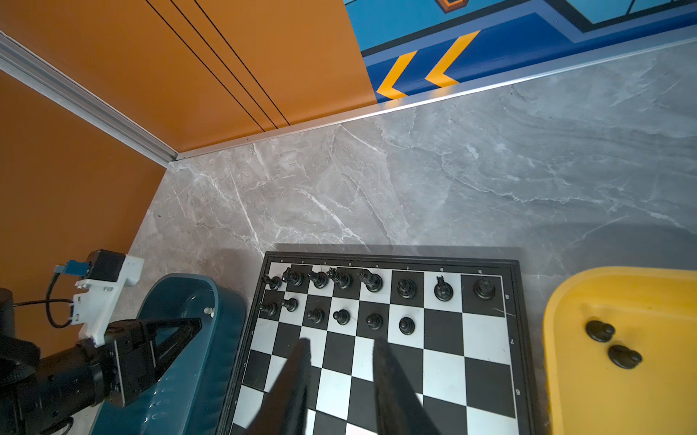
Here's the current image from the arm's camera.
What's the distance from my viewpoint to the yellow tray at [603, 274]? Report lengths in cm. Reply in plain English. The camera sees the yellow tray at [603, 274] at a depth of 16.9 cm.
How far do I shift left or right to line up with the yellow tray at [603, 274]? Report lengths in cm. Reply in plain English. The left/right displacement of the yellow tray at [603, 274] relative to the tool tip is 18.5 cm right.
